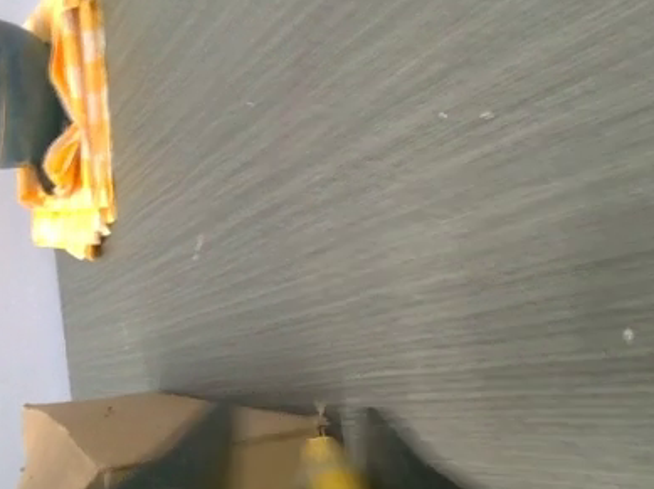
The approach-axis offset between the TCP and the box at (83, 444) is 7.2 cm.
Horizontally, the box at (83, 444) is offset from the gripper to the left.
